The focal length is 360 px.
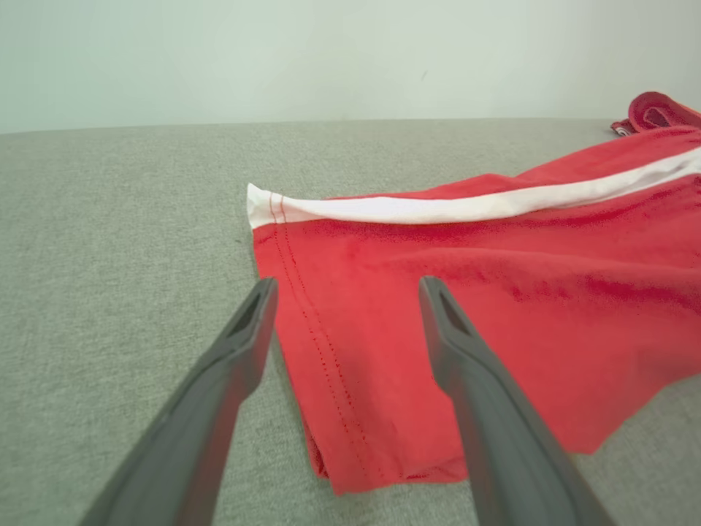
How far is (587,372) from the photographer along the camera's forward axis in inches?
6.09

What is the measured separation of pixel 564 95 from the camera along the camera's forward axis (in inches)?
24.07

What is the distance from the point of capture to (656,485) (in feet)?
0.47

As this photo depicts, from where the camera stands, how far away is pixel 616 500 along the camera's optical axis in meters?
0.14

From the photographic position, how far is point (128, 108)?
0.40 meters

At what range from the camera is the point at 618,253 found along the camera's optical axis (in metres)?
0.20

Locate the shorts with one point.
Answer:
(496, 292)

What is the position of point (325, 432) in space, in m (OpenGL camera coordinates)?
(-0.009, -0.059, -0.126)

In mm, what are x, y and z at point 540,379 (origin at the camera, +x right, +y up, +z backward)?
(80, -49, -152)

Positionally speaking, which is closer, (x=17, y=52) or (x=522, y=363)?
(x=522, y=363)

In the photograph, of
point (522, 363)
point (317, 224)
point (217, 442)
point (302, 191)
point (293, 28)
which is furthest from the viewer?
point (293, 28)

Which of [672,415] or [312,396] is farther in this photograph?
[672,415]

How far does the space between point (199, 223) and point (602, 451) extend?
218 millimetres

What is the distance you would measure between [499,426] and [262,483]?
91 mm

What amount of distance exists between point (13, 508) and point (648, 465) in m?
0.23

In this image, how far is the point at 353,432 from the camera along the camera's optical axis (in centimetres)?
12.7

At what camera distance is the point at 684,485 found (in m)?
0.14

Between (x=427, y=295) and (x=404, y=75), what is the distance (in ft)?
1.57
